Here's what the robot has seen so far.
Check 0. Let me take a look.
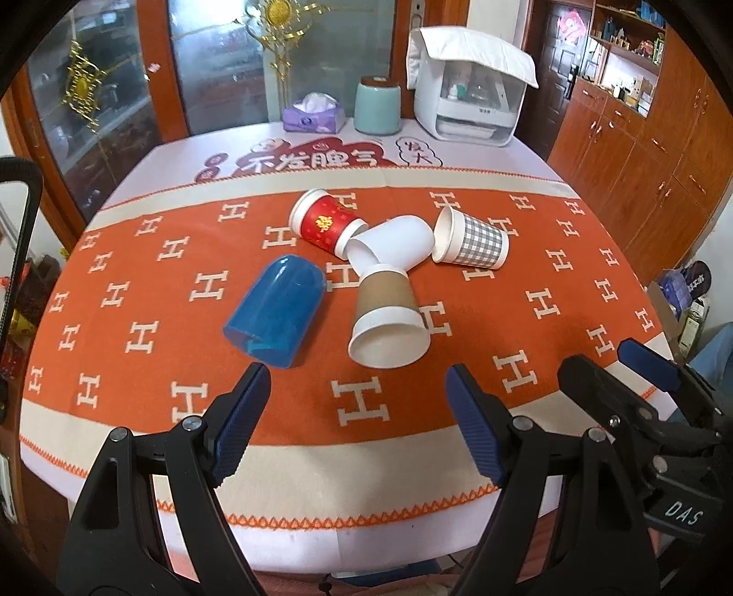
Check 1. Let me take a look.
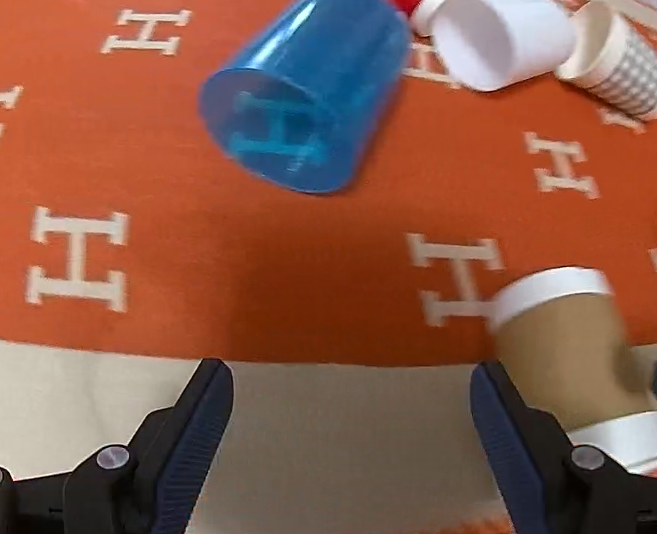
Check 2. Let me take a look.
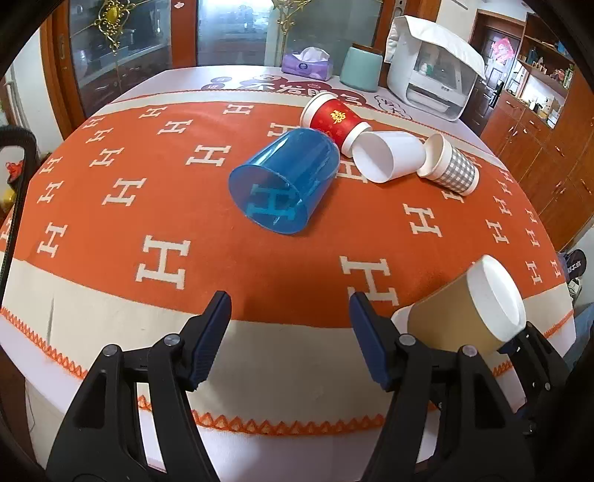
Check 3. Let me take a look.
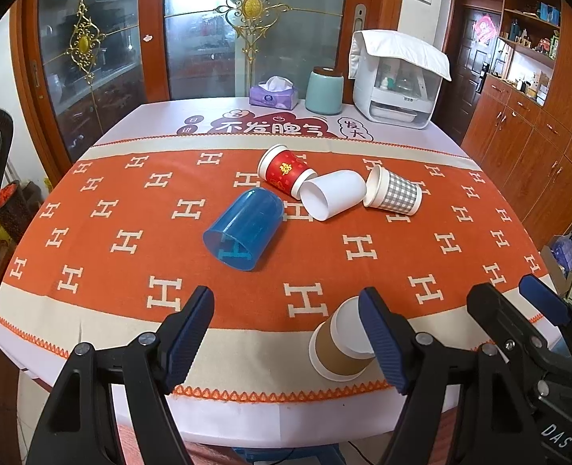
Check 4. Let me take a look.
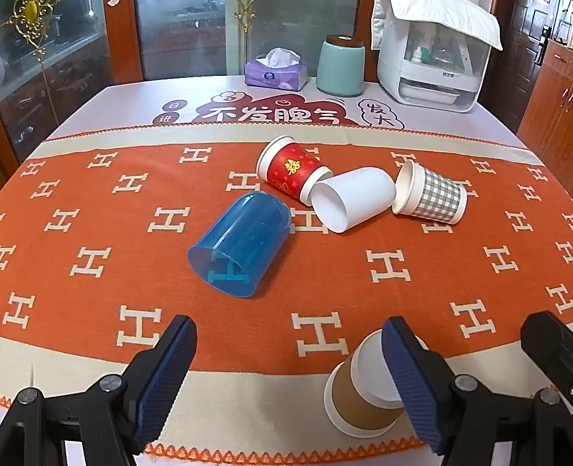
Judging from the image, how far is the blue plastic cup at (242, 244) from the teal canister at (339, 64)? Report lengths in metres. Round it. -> 0.55 metres.
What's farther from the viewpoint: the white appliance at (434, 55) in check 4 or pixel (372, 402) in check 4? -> The white appliance at (434, 55) in check 4.
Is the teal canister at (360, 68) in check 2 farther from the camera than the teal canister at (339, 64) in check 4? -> Nope.
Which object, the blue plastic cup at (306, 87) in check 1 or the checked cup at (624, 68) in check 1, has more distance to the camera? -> The checked cup.
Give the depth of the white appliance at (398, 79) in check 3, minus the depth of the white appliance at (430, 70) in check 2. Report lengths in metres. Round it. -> 0.14 metres.
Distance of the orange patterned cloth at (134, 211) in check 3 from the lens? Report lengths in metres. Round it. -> 0.36 metres.
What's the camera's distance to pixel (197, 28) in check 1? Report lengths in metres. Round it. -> 0.25 metres.
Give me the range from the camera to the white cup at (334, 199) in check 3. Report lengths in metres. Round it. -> 0.34 metres.
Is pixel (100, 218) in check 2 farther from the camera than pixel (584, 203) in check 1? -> Nope.
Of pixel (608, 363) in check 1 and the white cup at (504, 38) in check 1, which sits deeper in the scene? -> The white cup at (504, 38) in check 1.
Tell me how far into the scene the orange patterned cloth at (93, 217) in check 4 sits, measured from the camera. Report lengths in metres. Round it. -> 0.38 metres.
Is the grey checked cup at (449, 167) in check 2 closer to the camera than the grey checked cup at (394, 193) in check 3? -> Yep.
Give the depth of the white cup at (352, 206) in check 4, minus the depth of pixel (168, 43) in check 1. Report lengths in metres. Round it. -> 0.11 metres.
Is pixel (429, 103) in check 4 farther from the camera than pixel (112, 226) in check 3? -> Yep.
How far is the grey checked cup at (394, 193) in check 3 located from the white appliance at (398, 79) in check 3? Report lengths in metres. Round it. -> 0.49 metres.
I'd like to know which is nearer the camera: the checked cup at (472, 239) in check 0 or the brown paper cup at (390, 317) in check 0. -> The brown paper cup.
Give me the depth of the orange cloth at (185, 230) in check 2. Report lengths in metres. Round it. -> 0.19 metres.
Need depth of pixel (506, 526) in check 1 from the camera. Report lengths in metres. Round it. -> 0.17 metres.
